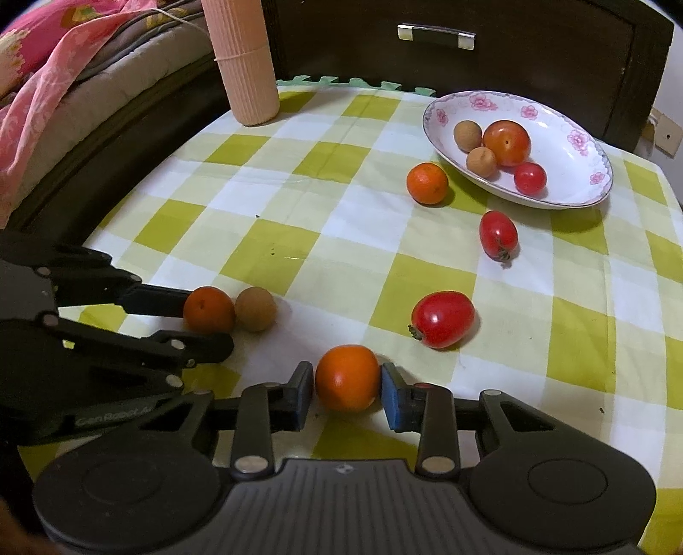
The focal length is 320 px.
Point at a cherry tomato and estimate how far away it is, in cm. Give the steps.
Location: (439, 320)
Endpoints: (422, 298), (461, 337)
Span in pixels = sqrt((461 - 422)**2 + (337 - 298)**2) = 55 px
Real span ~ 3.0 cm
Depth = focal length * real span / span in pixels = 320 * 3.0 / 55 = 17.5 cm
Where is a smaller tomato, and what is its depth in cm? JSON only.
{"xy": [529, 176], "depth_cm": 20.2}
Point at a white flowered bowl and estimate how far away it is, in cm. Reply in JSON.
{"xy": [577, 166], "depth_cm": 22.3}
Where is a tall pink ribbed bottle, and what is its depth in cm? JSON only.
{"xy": [252, 105], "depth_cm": 29.5}
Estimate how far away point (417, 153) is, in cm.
26.6
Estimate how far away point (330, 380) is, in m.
0.132
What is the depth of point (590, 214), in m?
0.210
